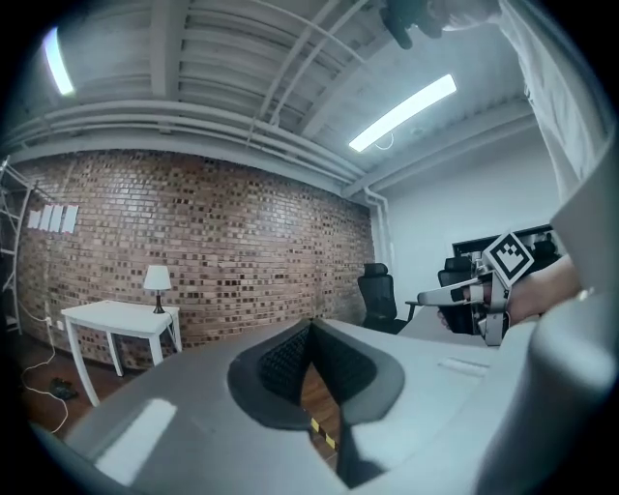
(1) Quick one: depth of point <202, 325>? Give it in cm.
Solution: About 109.5 cm
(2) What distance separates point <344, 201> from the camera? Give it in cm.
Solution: About 251.0 cm
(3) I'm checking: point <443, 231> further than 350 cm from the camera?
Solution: No
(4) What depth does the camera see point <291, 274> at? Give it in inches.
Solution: About 67.5 in
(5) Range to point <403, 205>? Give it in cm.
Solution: About 221.8 cm
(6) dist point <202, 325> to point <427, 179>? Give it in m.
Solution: About 3.556 m
